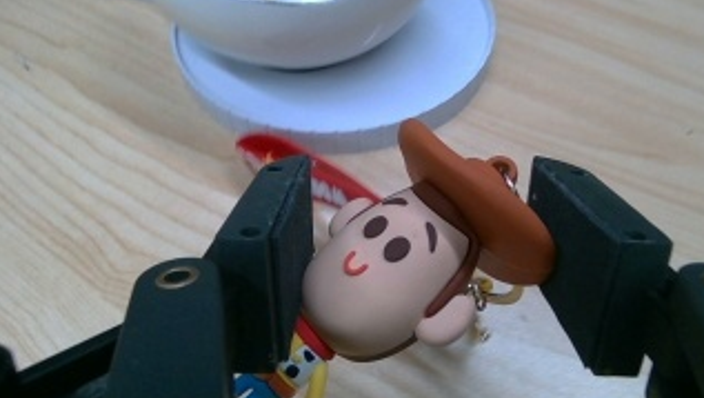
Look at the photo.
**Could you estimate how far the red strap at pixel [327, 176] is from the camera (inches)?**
8.1 in

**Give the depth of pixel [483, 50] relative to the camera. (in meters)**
0.237 m

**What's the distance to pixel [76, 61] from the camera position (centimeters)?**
25.7 cm

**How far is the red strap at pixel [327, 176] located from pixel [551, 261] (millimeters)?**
131 mm

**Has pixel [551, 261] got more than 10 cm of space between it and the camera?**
Nope

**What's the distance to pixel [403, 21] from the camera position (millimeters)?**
204 mm

